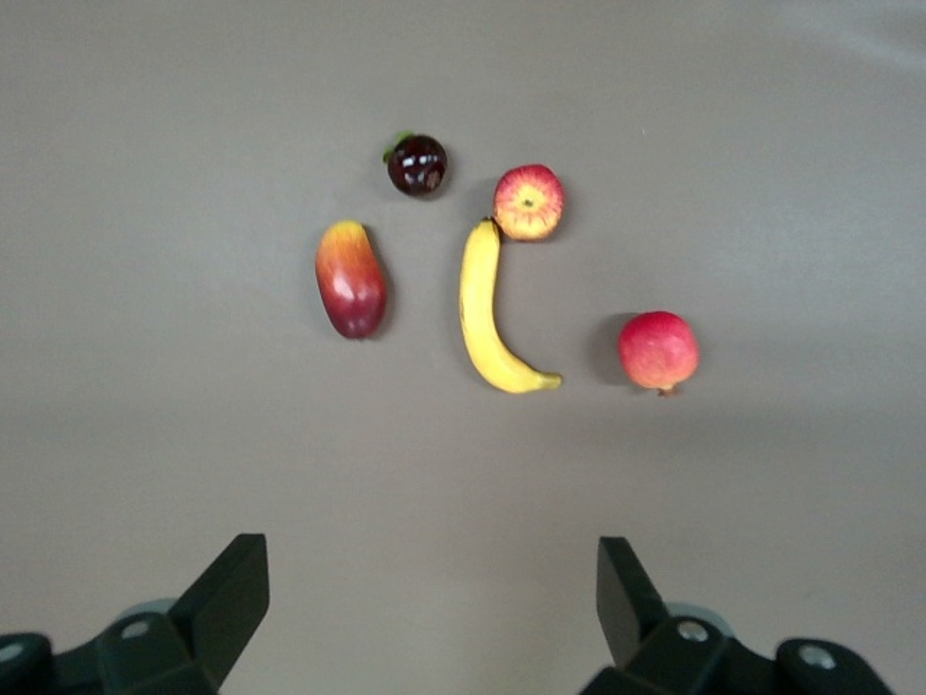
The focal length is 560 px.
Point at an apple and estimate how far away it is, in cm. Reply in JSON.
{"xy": [528, 191], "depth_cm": 53.3}
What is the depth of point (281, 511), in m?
0.655
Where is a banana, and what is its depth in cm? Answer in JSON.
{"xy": [499, 368], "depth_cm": 58.3}
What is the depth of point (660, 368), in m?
0.538
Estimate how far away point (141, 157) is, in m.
0.613
